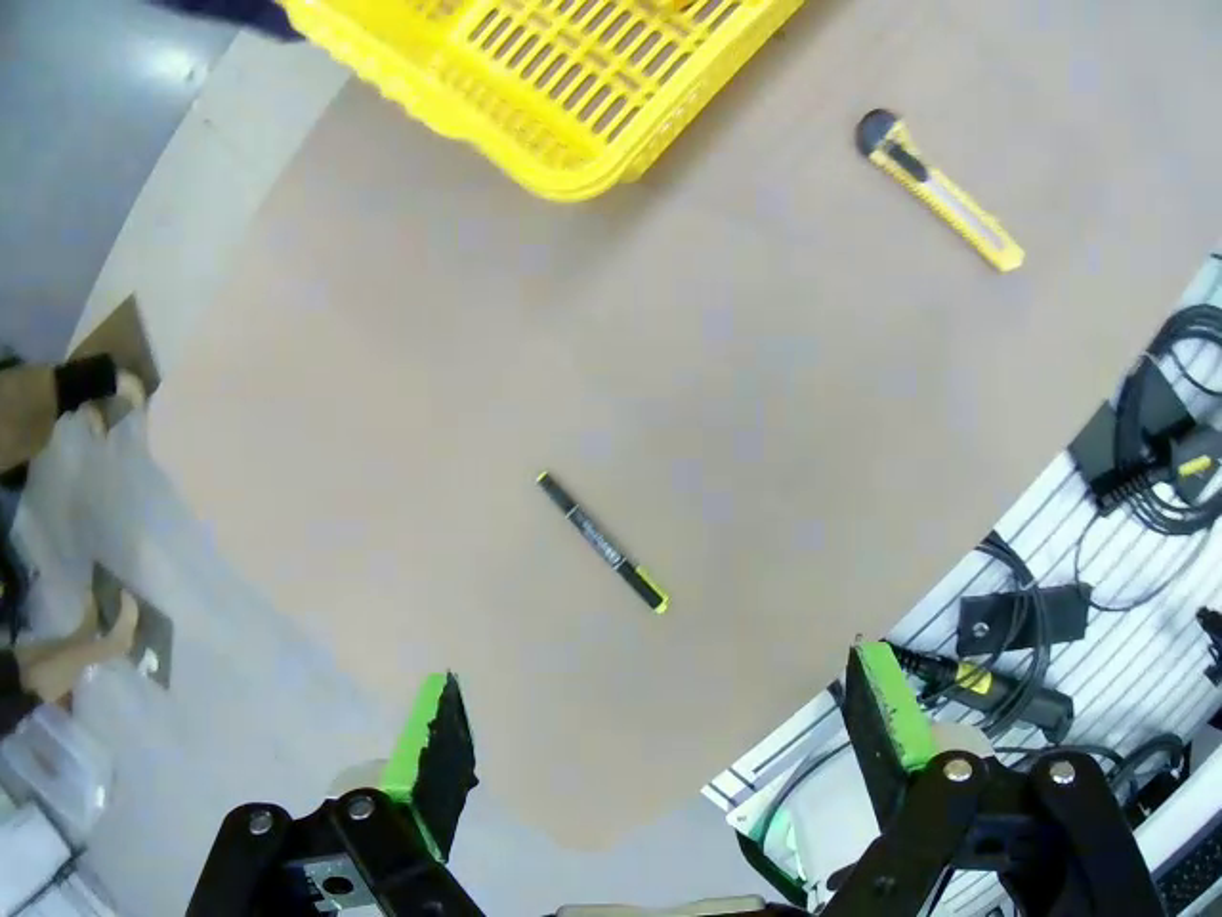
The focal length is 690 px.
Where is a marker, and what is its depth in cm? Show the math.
Position in the image: (631, 572)
Opposite edges: (538, 478), (667, 608)
Apparent span = √((667 - 538)² + (608 - 478)²) = 183 px
True span ≈ 13.4 cm
Distance from the camera = focal length · true span / apparent span = 690 · 13.4 / 183 = 50.5 cm
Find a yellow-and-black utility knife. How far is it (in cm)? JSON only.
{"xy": [884, 142], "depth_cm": 40.2}
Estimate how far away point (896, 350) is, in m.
0.439
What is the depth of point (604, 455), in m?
0.488
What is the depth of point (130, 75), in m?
1.432
